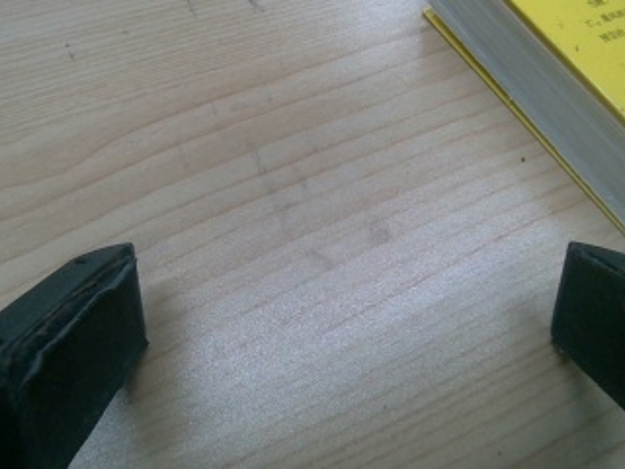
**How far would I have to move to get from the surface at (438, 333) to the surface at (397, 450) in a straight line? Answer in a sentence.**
The vector from the surface at (438, 333) to the surface at (397, 450) has a length of 27 millimeters.

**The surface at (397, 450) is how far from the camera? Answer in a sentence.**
From the lens, the surface at (397, 450) is about 90 millimeters away.

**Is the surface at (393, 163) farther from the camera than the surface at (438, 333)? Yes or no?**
Yes.

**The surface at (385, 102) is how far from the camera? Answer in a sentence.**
Looking through the camera, the surface at (385, 102) is about 130 millimeters away.

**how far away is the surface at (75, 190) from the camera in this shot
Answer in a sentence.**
In this image, the depth of the surface at (75, 190) is roughly 115 millimeters.

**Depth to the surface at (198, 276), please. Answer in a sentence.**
From the look of it, the surface at (198, 276) is 105 millimeters from the camera.

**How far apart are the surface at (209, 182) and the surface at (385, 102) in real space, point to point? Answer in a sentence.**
The distance from the surface at (209, 182) to the surface at (385, 102) is 58 millimeters.

